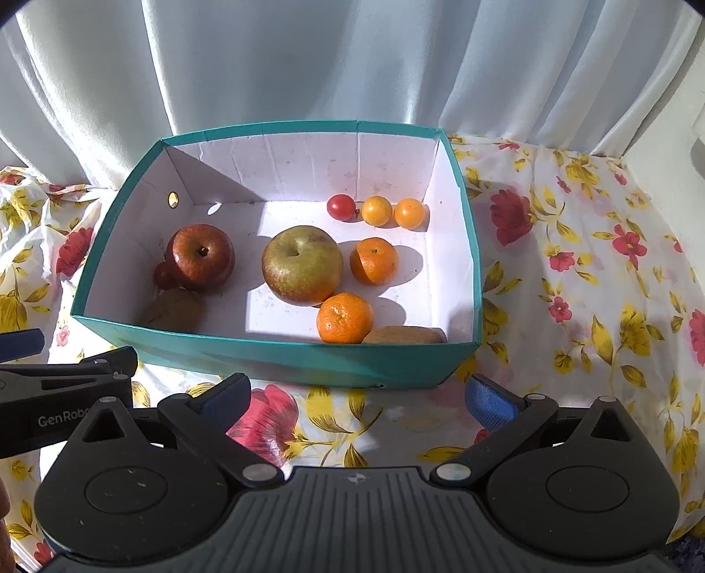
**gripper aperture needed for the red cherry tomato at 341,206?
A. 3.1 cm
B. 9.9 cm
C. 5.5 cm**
A. 3.1 cm

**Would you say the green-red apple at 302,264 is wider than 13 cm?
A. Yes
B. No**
B. No

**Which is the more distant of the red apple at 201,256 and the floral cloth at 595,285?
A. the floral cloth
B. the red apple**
A. the floral cloth

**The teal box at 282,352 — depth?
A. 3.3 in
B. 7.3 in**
B. 7.3 in

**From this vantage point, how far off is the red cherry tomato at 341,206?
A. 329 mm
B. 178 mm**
A. 329 mm

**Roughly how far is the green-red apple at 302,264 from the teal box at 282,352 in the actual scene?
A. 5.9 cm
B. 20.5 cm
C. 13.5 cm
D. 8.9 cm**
D. 8.9 cm

